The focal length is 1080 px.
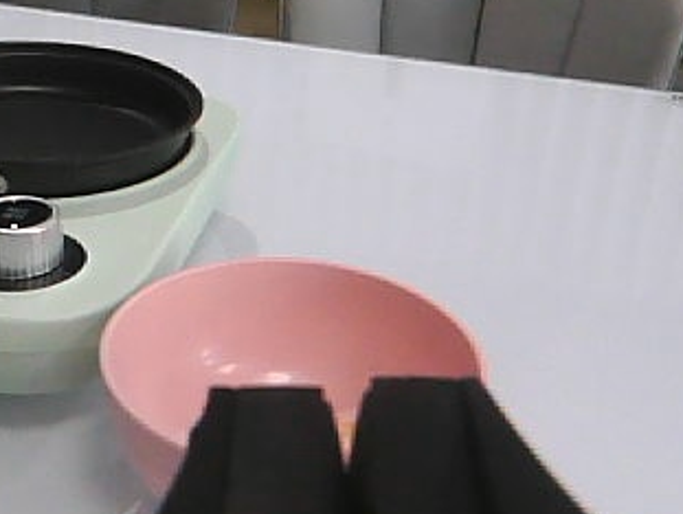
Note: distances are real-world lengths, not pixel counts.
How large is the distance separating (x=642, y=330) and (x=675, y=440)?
89mm

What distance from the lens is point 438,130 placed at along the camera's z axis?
75.2 centimetres

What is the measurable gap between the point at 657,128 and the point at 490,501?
755mm

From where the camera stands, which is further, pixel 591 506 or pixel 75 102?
pixel 75 102

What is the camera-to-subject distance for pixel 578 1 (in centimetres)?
126.4

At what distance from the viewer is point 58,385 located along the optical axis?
15.67 inches

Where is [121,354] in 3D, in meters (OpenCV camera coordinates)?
(-0.074, 0.033, 0.369)

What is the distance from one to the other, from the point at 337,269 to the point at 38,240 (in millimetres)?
115

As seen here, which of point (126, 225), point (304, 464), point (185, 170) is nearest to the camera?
point (304, 464)

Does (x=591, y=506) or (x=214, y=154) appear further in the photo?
(x=214, y=154)

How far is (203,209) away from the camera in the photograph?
497 mm

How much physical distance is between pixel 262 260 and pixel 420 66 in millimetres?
494

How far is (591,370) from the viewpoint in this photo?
49.9 cm

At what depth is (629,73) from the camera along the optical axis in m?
1.214

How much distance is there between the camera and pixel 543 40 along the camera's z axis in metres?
1.290

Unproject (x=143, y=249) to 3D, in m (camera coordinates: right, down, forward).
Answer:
(-0.079, -0.003, 0.430)

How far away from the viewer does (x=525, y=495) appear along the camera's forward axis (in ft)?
0.300

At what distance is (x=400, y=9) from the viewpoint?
1317 mm

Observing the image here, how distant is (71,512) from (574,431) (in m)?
0.204

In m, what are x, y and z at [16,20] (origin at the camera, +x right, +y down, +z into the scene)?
(-0.269, -0.195, 0.880)

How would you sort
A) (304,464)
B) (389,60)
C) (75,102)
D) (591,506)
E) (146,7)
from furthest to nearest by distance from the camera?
1. (146,7)
2. (389,60)
3. (75,102)
4. (591,506)
5. (304,464)

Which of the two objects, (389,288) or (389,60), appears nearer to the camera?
(389,288)
